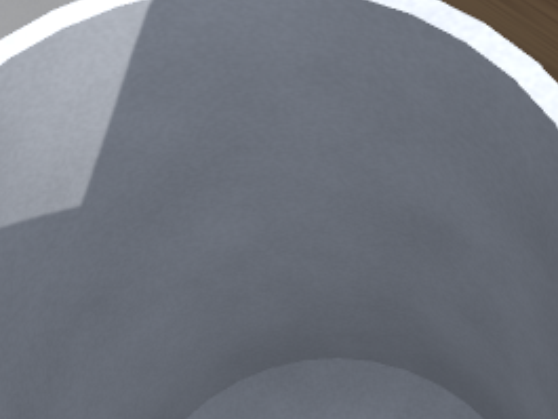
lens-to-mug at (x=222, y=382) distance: 21.3 centimetres
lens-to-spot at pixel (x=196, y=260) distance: 17.5 centimetres
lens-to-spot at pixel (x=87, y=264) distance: 16.0 centimetres
